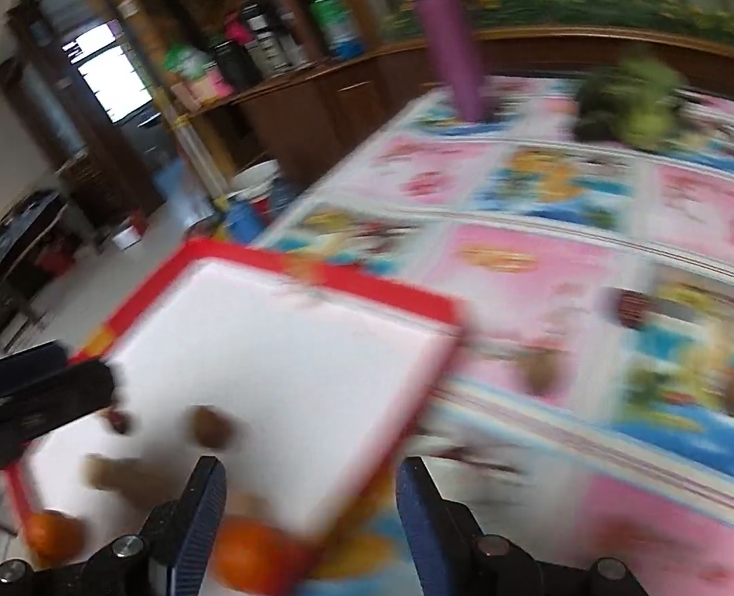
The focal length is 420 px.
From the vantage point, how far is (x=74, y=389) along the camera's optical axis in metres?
0.111

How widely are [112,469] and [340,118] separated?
1441 mm

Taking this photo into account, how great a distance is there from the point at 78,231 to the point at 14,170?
5.301ft

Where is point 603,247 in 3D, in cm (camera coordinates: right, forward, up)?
(16.0, 24.8, 3.9)

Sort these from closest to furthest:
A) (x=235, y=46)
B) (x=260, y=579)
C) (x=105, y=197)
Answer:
(x=260, y=579) → (x=235, y=46) → (x=105, y=197)

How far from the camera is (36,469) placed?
9.27 inches

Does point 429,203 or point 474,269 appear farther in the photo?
point 429,203

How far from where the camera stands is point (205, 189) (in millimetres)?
2181

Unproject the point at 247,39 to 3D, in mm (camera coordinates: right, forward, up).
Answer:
(-468, 1519, 1154)

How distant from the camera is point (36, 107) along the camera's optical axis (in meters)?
3.110

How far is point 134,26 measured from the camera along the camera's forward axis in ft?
4.933

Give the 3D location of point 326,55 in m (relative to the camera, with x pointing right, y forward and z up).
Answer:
(-0.120, 1.387, 0.926)

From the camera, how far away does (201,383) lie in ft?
0.831

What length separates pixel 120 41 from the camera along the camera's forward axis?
164.3 centimetres

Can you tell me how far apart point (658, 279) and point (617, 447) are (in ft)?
0.391

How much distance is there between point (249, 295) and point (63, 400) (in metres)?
0.207

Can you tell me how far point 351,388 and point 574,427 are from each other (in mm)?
119

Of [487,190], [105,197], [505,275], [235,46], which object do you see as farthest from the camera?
[105,197]

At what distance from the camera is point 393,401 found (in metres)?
0.209

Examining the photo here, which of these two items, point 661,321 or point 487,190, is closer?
point 661,321

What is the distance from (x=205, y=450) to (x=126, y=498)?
59 millimetres

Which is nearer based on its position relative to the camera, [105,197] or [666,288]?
[666,288]

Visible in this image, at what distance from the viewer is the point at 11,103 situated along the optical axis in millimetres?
2995
